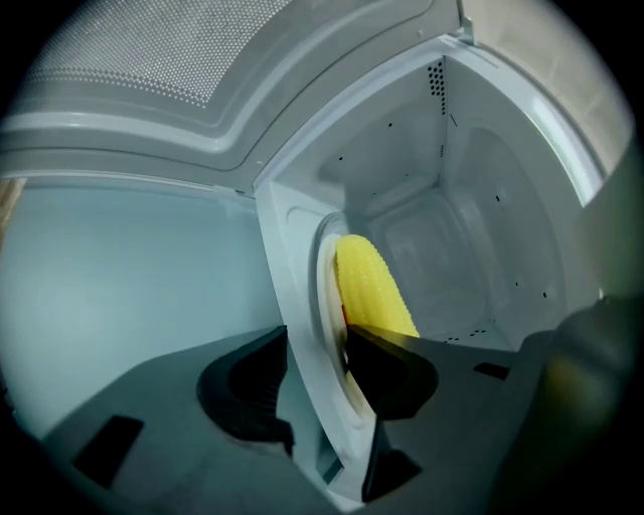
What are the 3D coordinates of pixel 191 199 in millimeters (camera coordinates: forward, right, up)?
(108, -113, 48)

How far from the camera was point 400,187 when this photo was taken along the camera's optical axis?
22.7 cm

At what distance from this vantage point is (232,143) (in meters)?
0.09

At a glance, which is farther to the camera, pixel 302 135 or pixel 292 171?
pixel 292 171

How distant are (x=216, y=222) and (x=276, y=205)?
2.26 inches

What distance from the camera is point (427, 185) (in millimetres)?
235

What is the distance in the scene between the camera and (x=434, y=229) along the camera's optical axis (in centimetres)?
24.5

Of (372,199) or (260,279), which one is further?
(372,199)

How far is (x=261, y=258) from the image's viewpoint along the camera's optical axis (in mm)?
145

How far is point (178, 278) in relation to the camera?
0.08 metres

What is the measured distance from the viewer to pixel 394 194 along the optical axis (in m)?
0.24

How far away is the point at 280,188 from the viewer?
13.4 cm

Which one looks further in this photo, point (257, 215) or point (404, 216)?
point (404, 216)

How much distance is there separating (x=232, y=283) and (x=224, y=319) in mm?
30

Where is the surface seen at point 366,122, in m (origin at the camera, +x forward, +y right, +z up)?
(0.096, 0.038, 0.106)

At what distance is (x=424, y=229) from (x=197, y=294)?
0.34 metres

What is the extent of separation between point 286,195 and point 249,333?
4.91 inches

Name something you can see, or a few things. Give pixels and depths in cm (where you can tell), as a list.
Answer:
- microwave (317, 352): 9.6 cm
- yellow cob (370, 288)
- cream-coloured round plate (325, 301)
